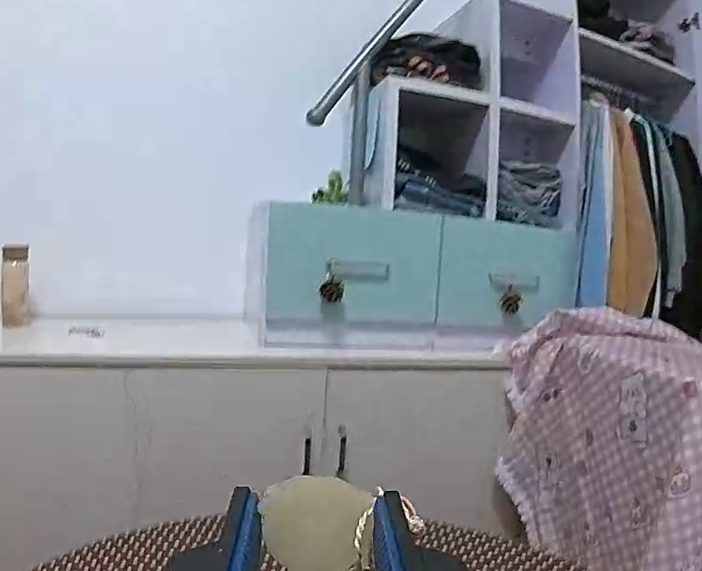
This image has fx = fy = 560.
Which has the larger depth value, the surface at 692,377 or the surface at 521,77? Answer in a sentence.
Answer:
Ranking the surface at 692,377 and the surface at 521,77 by depth, the farther comes out as the surface at 521,77.
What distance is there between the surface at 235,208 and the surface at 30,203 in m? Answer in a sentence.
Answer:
The surface at 235,208 and the surface at 30,203 are 0.55 m apart.
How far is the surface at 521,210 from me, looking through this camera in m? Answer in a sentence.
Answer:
The distance from the camera to the surface at 521,210 is 1.30 m.
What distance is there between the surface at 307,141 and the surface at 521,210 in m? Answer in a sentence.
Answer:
A straight line from the surface at 307,141 to the surface at 521,210 would be 0.57 m long.
